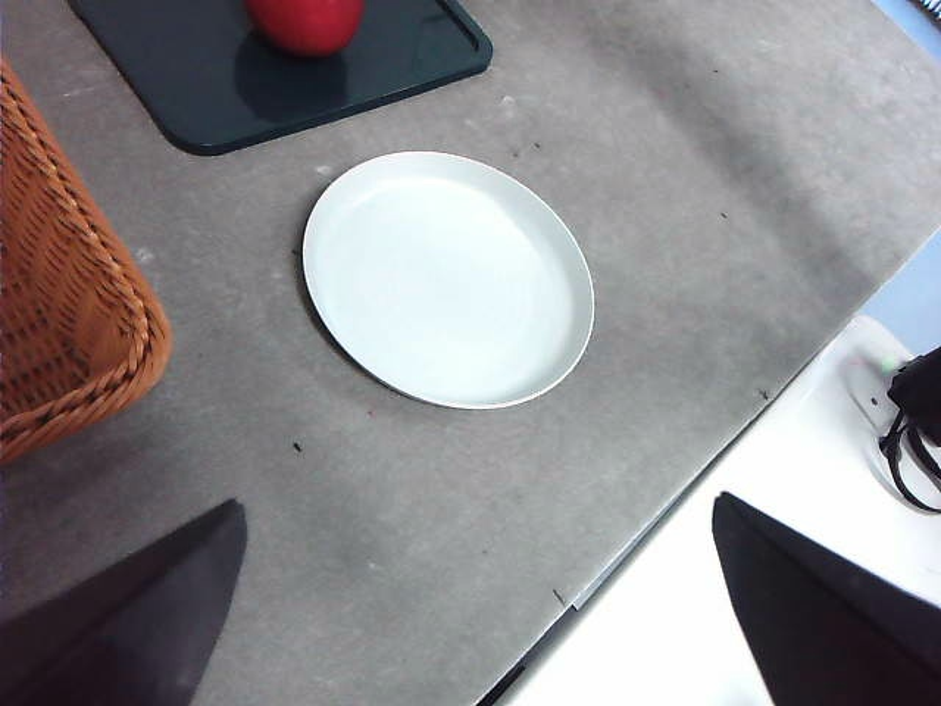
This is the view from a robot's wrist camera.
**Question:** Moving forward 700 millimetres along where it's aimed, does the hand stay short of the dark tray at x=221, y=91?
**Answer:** no

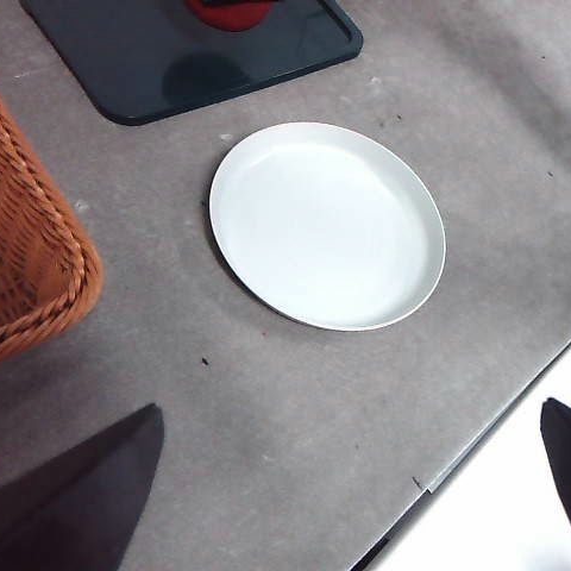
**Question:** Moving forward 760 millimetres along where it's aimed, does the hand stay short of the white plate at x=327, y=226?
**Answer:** no

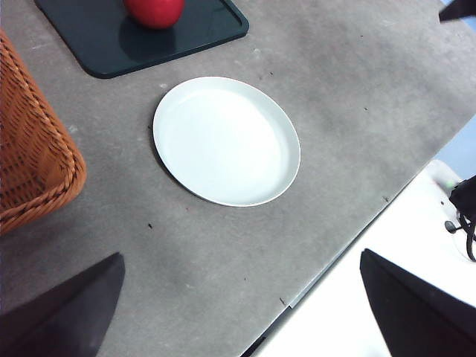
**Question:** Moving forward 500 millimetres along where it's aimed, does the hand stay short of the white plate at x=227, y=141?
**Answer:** no

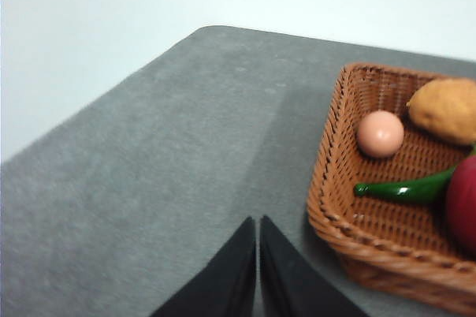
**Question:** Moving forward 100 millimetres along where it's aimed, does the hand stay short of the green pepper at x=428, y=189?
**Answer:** yes

